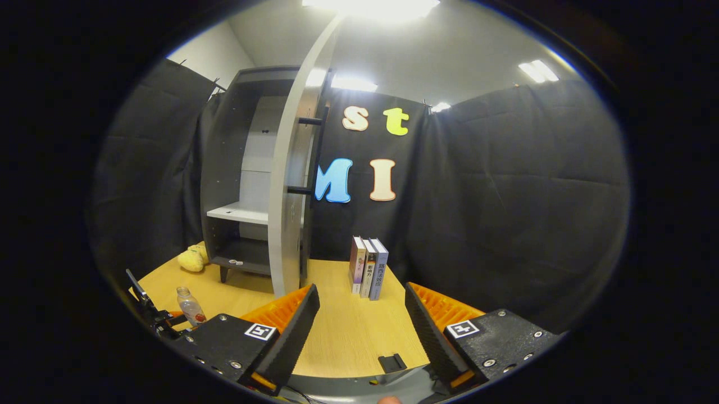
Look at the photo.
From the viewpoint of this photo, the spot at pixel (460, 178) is 82 cm away.
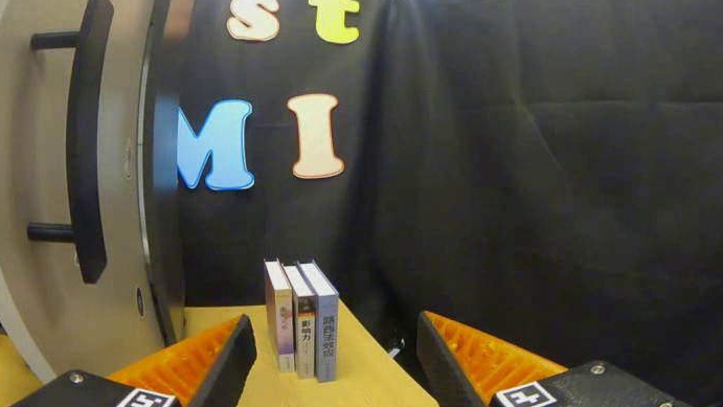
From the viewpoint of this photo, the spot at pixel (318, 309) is 57 cm away.
